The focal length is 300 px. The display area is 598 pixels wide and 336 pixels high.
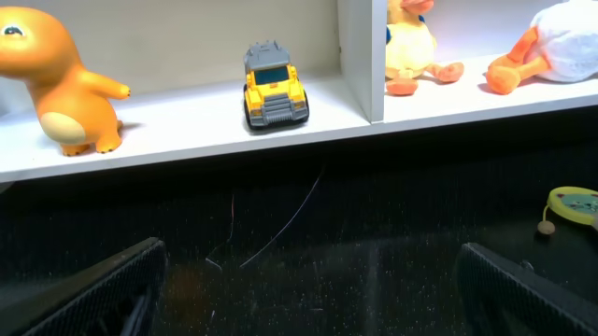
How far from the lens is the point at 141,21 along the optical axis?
1.332ft

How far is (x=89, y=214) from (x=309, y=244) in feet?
0.976

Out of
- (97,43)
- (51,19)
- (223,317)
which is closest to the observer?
(223,317)

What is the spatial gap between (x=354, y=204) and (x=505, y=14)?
0.325m

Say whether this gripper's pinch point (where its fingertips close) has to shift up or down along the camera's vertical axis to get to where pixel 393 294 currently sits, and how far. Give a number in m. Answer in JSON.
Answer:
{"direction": "down", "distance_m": 0.069}

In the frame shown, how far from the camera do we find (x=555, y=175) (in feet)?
1.156

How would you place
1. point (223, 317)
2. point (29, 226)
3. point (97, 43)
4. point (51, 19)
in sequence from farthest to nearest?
point (97, 43), point (29, 226), point (51, 19), point (223, 317)

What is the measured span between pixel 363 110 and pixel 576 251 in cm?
22.8

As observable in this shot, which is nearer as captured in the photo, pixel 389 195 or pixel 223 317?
pixel 223 317

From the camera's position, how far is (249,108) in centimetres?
28.5

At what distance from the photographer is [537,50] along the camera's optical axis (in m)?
0.302

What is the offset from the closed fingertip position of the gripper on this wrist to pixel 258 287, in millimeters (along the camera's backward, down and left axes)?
(-174, 71, 31)

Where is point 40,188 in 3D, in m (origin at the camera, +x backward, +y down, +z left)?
(-0.459, 0.029, 0.385)

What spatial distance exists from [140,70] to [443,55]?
437mm

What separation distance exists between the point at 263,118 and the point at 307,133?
46 millimetres

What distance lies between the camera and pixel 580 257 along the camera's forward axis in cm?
26.1

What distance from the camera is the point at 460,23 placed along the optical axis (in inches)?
15.83

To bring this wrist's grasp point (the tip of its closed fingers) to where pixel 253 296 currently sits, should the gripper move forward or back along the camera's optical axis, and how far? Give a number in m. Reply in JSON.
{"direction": "forward", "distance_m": 0.167}

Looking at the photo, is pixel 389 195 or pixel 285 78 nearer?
pixel 285 78

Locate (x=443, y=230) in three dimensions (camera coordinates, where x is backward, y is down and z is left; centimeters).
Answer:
(-30.3, 6.2, -15.2)

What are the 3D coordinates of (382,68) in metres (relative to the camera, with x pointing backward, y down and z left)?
(-0.275, -0.091, -0.082)

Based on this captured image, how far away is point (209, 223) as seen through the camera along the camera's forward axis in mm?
351

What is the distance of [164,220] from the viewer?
14.33 inches

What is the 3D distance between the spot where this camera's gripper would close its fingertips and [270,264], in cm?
20.3

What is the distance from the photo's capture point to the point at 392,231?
0.309 metres

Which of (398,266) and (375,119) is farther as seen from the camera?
(375,119)

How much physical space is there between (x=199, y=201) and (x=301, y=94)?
0.197 metres
